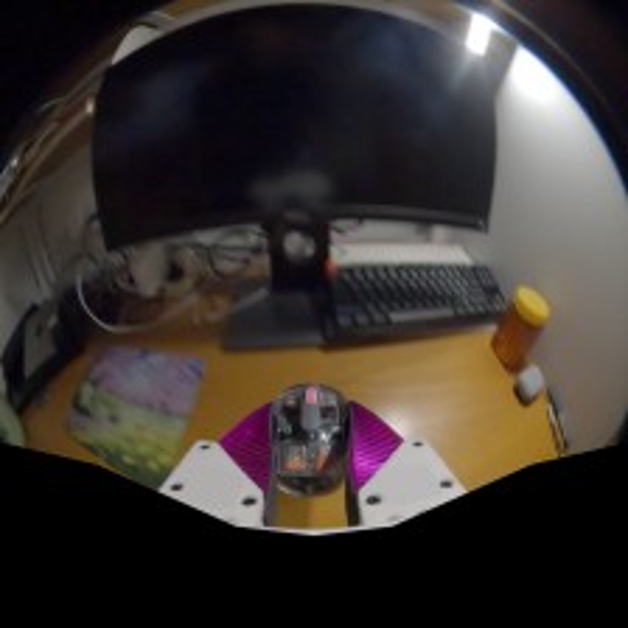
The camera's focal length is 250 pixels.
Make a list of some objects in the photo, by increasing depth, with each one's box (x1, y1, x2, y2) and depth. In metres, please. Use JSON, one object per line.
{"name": "colorful mouse pad", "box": [67, 348, 205, 488], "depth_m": 0.259}
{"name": "black keyboard", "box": [325, 264, 507, 342], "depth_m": 0.360}
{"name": "black electronic device", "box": [266, 210, 331, 292], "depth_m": 0.386}
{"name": "white cable", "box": [205, 289, 269, 322], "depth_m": 0.436}
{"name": "white cable", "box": [76, 261, 199, 334], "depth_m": 0.438}

